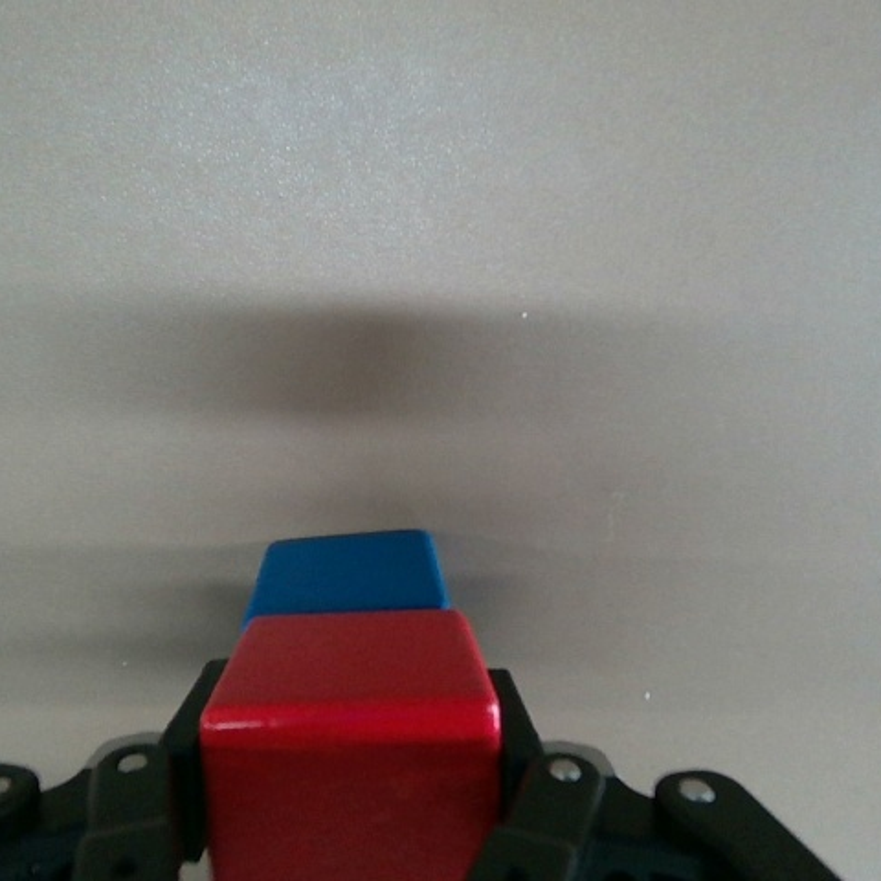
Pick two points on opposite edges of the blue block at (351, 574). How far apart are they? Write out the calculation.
Physical span ≈ 4.7 cm
Opposite edges: (258, 581), (439, 568)
Apparent span = √((439 − 258)² + (581 − 568)²) = 181 px
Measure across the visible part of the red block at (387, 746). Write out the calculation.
Physical span ≈ 5.0 cm
Opposite edges: (202, 746), (498, 746)
Apparent span = 498 − 202 = 296 px
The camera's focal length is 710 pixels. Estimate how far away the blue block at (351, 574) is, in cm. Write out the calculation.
Depth = focal length × physical span ÷ apparent span = 710 × 4.7 ÷ 181 = 18.4 cm
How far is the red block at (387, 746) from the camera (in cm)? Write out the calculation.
Depth = focal length × physical span ÷ apparent span = 710 × 5.0 ÷ 296 = 12.0 cm
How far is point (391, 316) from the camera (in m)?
0.196
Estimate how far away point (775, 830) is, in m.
0.099
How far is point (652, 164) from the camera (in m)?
0.190
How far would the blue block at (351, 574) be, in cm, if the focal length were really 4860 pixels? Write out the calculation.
Depth = focal length × physical span ÷ apparent span = 4860 × 4.7 ÷ 181 = 126.2 cm
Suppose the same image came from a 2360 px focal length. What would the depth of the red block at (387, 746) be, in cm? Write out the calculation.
Depth = focal length × physical span ÷ apparent span = 2360 × 5.0 ÷ 296 = 39.9 cm
